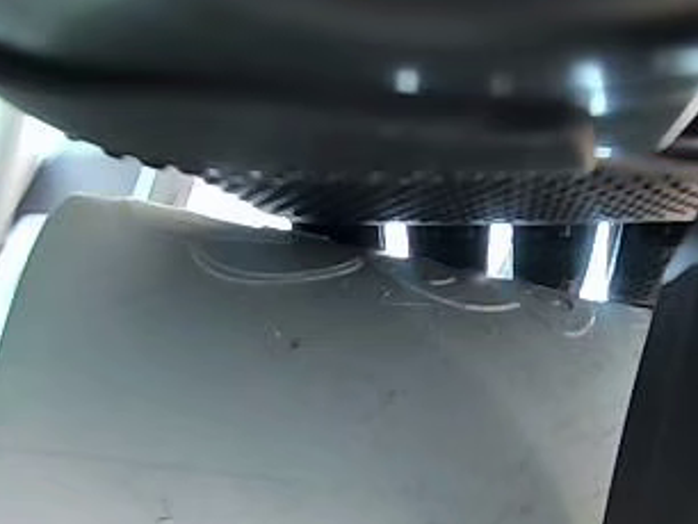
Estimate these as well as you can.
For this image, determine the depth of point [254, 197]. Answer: 9 centimeters
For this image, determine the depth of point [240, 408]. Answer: 8 centimeters
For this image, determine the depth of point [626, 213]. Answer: 8 centimeters
